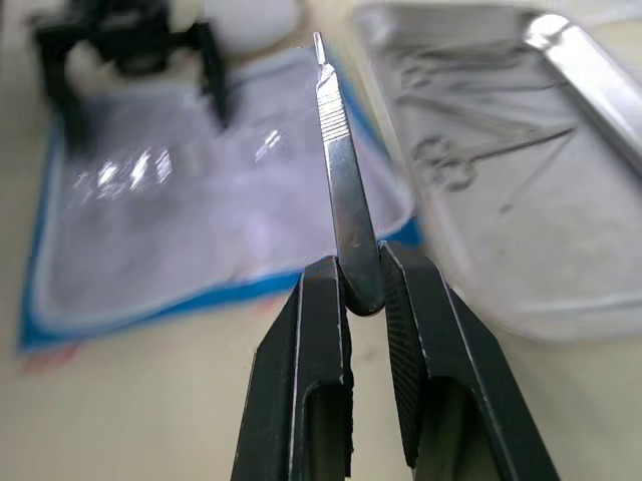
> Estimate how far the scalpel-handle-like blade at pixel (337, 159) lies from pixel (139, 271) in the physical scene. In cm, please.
12.2 cm
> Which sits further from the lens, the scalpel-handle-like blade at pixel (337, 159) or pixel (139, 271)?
pixel (139, 271)
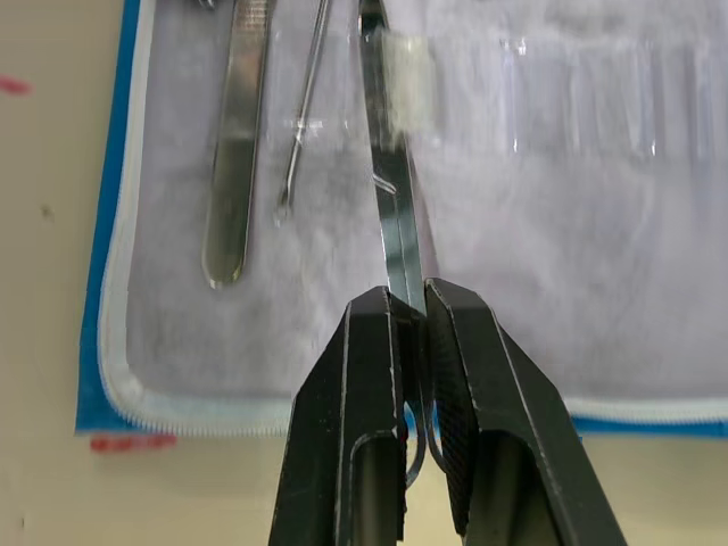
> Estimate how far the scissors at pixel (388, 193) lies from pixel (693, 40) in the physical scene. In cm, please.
10.5 cm
